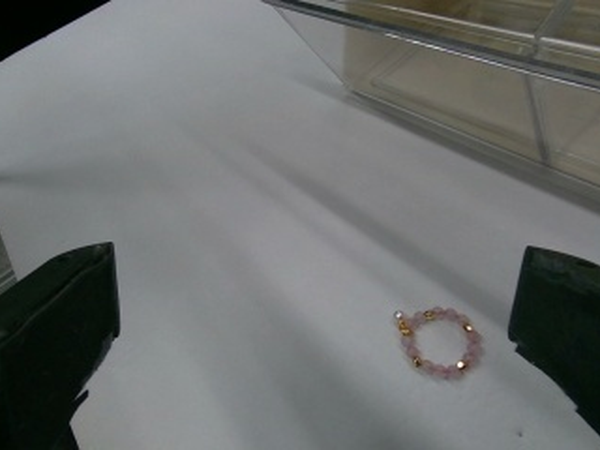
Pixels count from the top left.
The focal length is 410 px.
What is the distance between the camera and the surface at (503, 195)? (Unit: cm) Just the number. 19.1
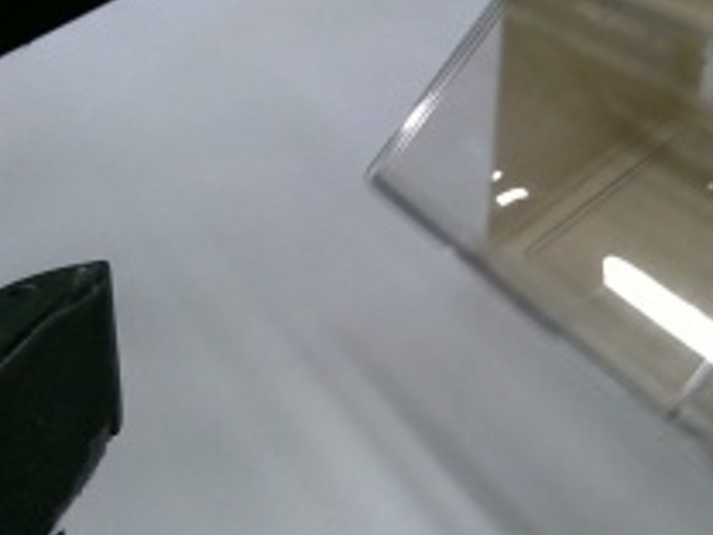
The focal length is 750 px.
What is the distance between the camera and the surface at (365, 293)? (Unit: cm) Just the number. 33.6
